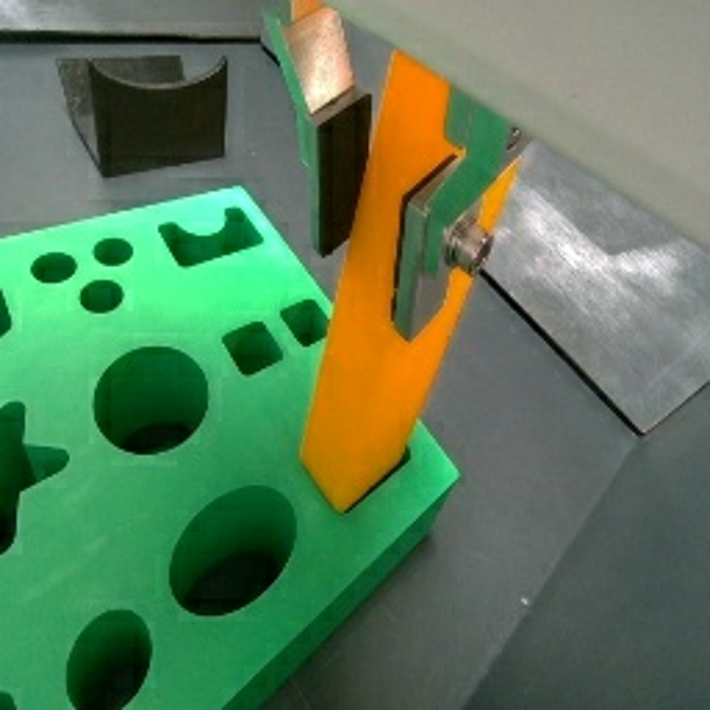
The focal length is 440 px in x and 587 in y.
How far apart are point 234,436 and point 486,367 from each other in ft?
0.774

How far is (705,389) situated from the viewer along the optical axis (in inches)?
13.76

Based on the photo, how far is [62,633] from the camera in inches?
6.12

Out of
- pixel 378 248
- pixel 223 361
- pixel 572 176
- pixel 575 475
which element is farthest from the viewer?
pixel 572 176

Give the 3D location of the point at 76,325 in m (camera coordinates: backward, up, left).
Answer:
(-0.229, 0.013, 0.144)

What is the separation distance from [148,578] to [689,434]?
0.346 metres

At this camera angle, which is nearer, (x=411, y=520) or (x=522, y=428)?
(x=411, y=520)

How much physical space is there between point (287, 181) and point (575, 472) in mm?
338

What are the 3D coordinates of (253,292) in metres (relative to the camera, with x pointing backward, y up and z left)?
(-0.277, 0.031, 0.059)

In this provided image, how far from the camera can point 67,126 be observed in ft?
1.362

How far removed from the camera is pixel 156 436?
0.858ft

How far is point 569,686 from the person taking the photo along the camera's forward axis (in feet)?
0.602

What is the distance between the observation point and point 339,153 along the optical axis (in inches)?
5.40

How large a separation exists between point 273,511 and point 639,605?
17.2 cm

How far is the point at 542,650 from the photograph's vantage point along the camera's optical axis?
21.7 centimetres

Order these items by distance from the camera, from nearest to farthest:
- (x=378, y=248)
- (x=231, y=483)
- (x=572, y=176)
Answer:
(x=378, y=248) < (x=231, y=483) < (x=572, y=176)

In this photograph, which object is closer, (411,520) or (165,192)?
(411,520)

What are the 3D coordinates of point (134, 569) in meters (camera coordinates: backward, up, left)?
(-0.173, -0.064, 0.085)

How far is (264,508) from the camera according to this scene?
215 millimetres

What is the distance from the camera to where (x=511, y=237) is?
43.9cm

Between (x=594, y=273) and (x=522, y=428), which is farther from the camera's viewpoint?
(x=594, y=273)

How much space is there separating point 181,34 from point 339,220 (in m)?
0.565

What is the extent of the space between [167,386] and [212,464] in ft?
0.220
